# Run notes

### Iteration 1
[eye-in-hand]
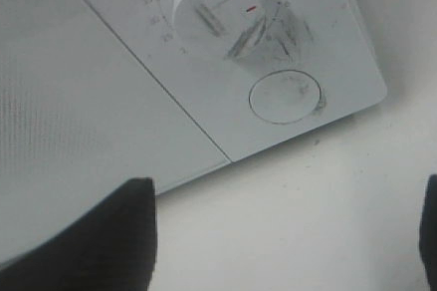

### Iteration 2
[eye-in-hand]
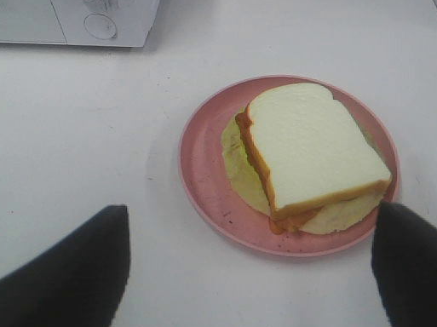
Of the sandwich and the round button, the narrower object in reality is the round button.
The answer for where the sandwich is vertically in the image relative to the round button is down.
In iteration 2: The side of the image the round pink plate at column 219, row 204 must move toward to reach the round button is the left.
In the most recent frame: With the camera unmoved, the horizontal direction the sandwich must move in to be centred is left.
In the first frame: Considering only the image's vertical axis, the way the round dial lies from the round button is up.
